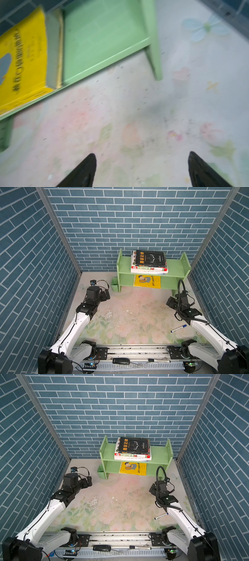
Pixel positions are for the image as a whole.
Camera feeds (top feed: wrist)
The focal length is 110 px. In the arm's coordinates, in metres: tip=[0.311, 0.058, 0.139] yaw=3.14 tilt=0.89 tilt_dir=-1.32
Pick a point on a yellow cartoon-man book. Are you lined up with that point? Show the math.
Yellow cartoon-man book: at (20, 64)
Where the gripper would land if it went straight down: (158, 150)
Error right in the picture: about -0.185 m
Error up in the picture: about 0.119 m
Picture right, in the arm's axes = (cos(yaw), sin(yaw)) = (cos(3.14), sin(3.14)) = (-1.000, 0.002)
Picture up, in the arm's axes = (-sin(yaw), cos(yaw)) = (-0.002, -1.000)
Move = error right * picture right + error up * picture up = -0.185 * (-1.000, 0.002) + 0.119 * (-0.002, -1.000) = (0.185, -0.119) m
Goal = tip + move = (0.311, 0.058) + (0.185, -0.119) = (0.496, -0.061) m
Length of the move = sqrt(0.185^2 + (-0.119)^2) = 0.220 m
Lined up (within 0.02 m)? 0.220 >= 0.02, so no
